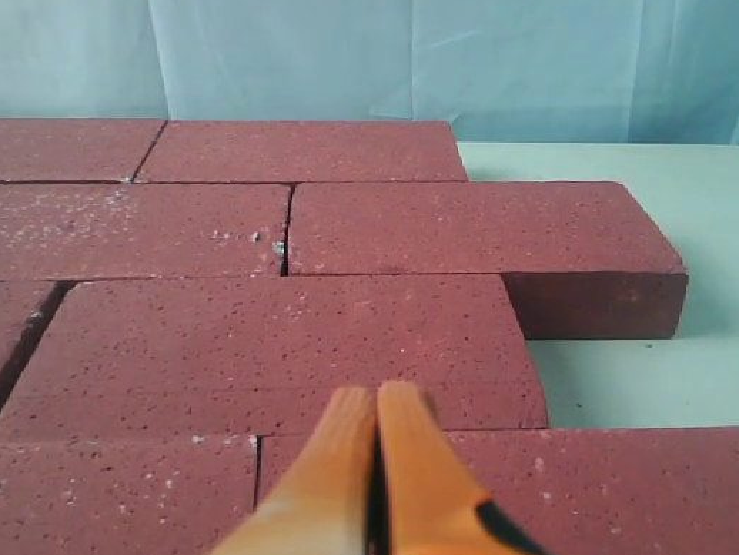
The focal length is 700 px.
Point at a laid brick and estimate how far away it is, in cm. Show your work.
Position in the image: (183, 357)
Edges: (30, 362), (525, 349)
Size in pixels = √((525 − 30)² + (362 − 349)²) = 495 px
Physical size ≈ 23.5 cm
Depth = focal length × physical size ÷ size in pixels = 700 × 23.5 ÷ 495 = 33.2 cm
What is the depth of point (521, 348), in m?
0.347
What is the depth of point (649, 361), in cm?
41.8
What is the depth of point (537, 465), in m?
0.278
